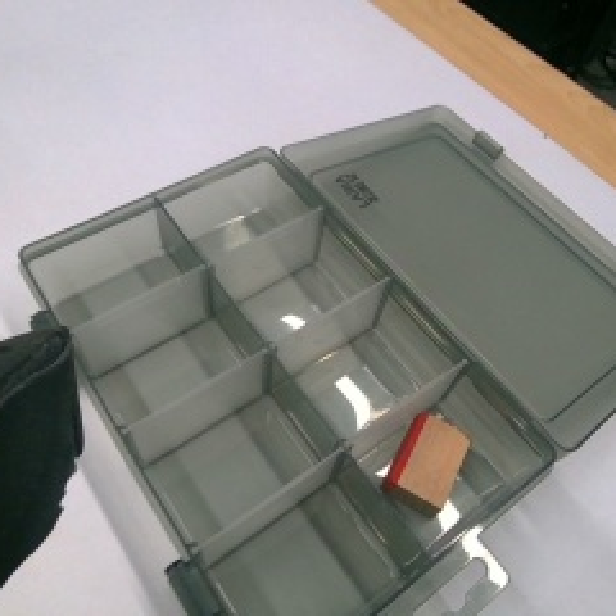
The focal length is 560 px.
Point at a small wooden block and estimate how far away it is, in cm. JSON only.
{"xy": [424, 465], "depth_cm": 22.5}
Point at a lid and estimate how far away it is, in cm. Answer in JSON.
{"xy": [545, 301], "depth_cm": 29.0}
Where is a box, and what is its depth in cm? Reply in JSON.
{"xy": [288, 268], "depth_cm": 28.4}
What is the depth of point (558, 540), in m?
0.231
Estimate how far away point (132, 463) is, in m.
0.195
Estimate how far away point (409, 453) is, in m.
0.228
